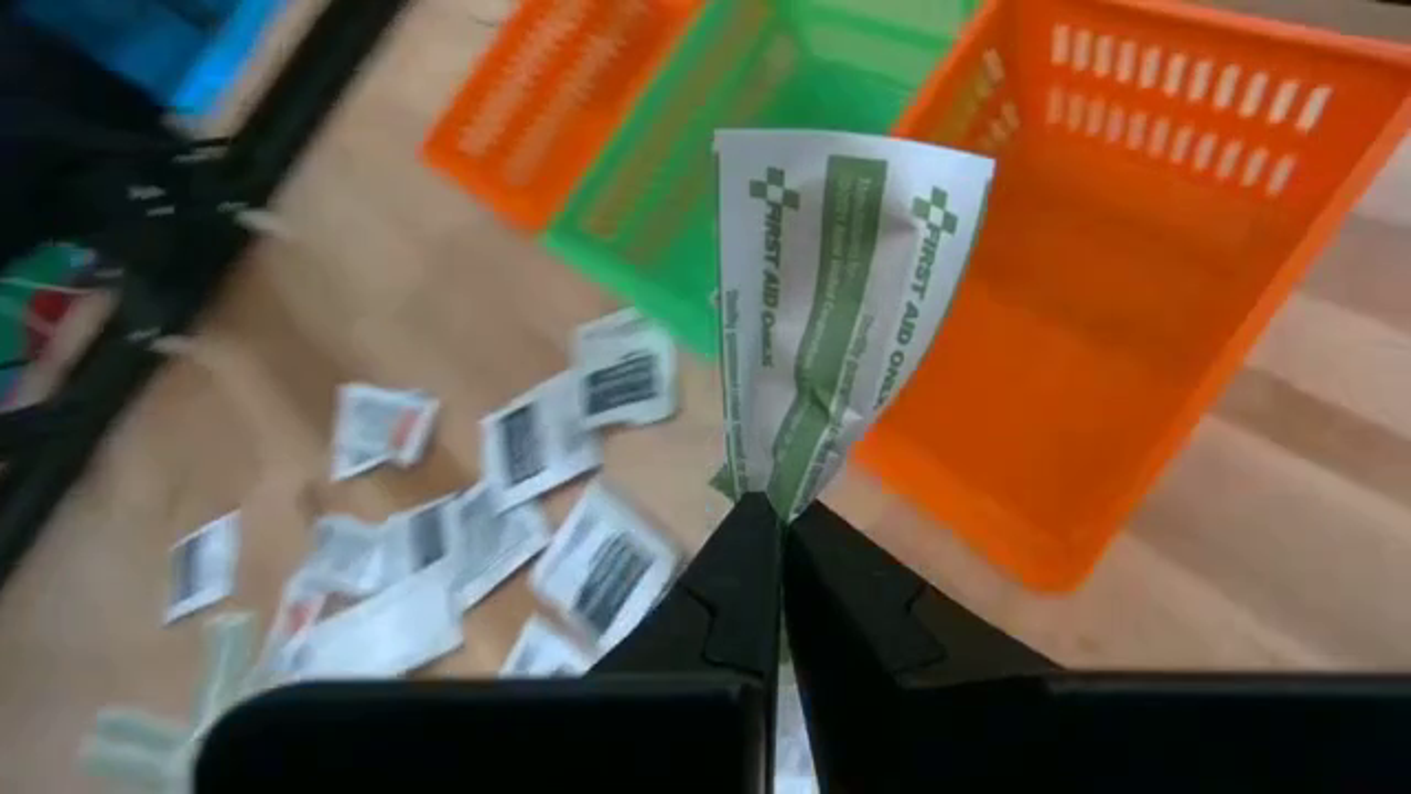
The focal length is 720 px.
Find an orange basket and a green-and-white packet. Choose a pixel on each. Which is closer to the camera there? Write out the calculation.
Orange basket: pixel (1187, 129), depth ≈ 21.5 cm
Green-and-white packet: pixel (849, 208), depth ≈ 10.0 cm
Depths: 10.0 < 21.5
Closer: green-and-white packet
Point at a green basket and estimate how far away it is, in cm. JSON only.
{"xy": [810, 65], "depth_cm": 31.1}
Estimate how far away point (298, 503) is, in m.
0.387
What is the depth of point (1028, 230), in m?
0.248
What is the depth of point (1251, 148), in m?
0.206
